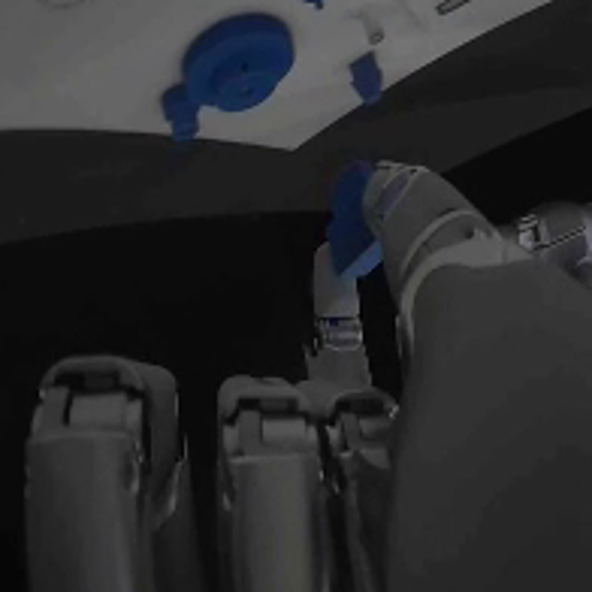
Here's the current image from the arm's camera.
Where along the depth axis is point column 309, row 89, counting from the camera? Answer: about 11.3 in
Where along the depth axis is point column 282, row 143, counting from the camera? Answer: about 14.4 in
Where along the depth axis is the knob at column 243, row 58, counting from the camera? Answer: about 8.0 in
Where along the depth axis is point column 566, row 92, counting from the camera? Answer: about 17.4 in
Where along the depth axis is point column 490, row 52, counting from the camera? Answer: about 11.9 in
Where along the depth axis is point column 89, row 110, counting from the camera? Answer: about 8.3 in
